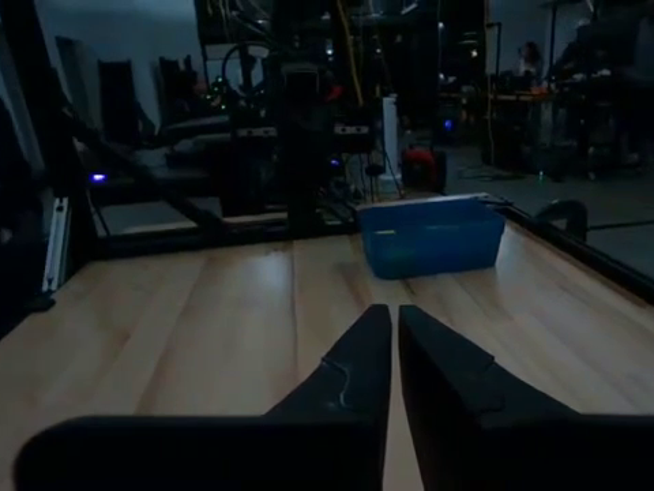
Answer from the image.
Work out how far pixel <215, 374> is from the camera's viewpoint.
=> 16.5 inches
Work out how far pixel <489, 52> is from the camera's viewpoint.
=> 181.4 inches
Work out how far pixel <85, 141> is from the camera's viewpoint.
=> 27.1 inches
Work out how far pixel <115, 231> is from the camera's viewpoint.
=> 35.1 inches
